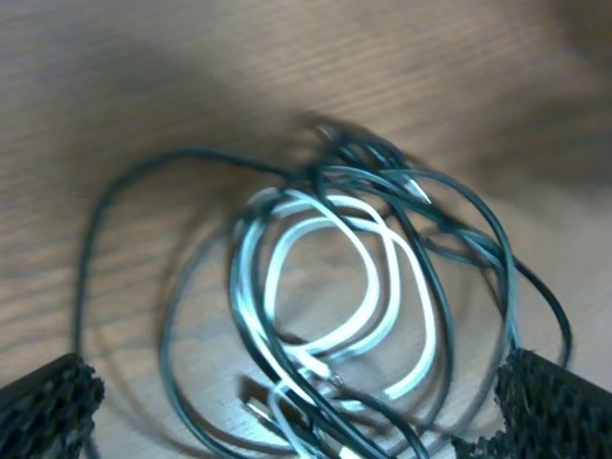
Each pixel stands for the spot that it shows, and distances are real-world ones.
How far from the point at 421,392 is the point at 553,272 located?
0.370 feet

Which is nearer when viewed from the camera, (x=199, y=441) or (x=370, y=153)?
(x=199, y=441)

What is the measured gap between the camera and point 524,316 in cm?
25.0

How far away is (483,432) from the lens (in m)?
0.237

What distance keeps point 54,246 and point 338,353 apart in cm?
15.6

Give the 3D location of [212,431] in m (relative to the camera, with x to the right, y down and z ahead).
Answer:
(-0.047, 0.102, 0.207)

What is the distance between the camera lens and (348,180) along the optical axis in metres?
0.231

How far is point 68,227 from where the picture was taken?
0.203 m

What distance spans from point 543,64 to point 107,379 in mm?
321

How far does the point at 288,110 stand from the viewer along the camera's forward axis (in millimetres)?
234

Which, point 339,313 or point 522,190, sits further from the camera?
point 522,190

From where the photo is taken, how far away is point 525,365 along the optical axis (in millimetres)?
84

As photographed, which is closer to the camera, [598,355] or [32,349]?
[32,349]

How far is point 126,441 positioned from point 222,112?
6.88 inches

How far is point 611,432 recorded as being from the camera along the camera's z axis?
6.3 centimetres

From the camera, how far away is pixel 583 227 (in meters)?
0.266

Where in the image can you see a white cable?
[375,283]

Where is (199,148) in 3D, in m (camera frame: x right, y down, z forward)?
(-0.057, -0.043, 0.221)
